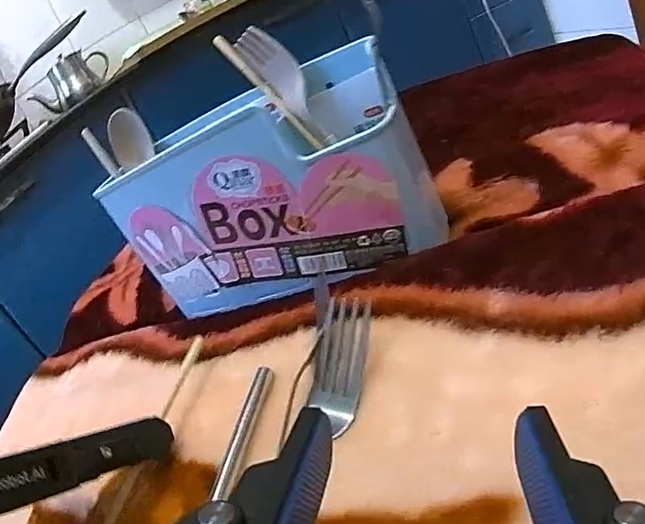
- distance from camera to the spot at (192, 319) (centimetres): 33.3
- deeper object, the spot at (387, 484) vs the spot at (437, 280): spot at (437, 280)
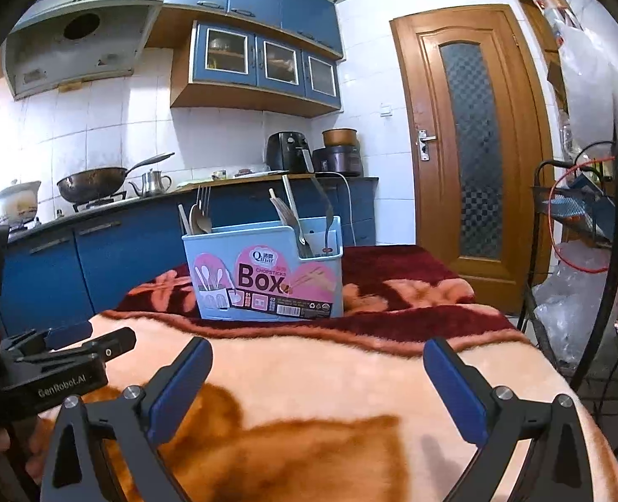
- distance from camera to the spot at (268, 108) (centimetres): 148.7
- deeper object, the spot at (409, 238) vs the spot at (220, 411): spot at (409, 238)
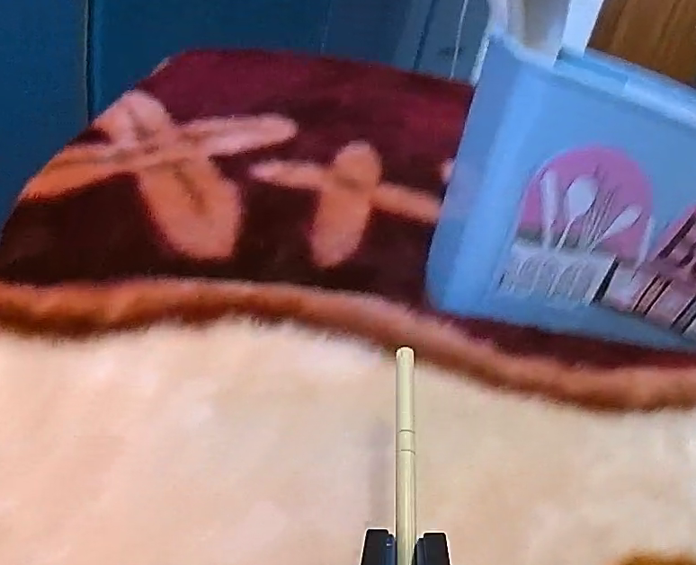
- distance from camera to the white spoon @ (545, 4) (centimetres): 18.9
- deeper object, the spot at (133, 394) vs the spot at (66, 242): spot at (66, 242)
